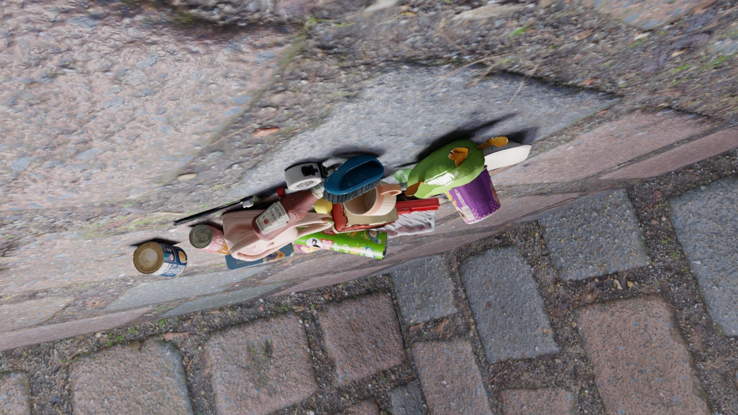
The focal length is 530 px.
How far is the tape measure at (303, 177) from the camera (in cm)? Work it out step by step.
Edges: (285, 180), (325, 170)
Real size ≈ 7.5 cm
Size in pixels = √((325 − 285)² + (180 − 170)²) = 41 px
Depth = focal length × real size ÷ size in pixels = 530 × 7.5 ÷ 41 = 97.0 cm
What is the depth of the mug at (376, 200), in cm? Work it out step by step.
Edges: (351, 213), (399, 185)
Real size ≈ 12.2 cm
Size in pixels = √((399 − 351)² + (213 − 185)²) = 56 px
Depth = focal length × real size ÷ size in pixels = 530 × 12.2 ÷ 56 = 115.5 cm
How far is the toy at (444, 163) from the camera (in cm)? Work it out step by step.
Edges: (405, 192), (508, 140)
Real size ≈ 23.2 cm
Size in pixels = √((508 − 405)² + (192 − 140)²) = 115 px
Depth = focal length × real size ÷ size in pixels = 530 × 23.2 ÷ 115 = 106.9 cm
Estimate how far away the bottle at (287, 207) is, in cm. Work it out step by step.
Edges: (256, 233), (323, 185)
Real size ≈ 16.4 cm
Size in pixels = √((323 − 256)² + (233 − 185)²) = 82 px
Depth = focal length × real size ÷ size in pixels = 530 × 16.4 ÷ 82 = 106.0 cm
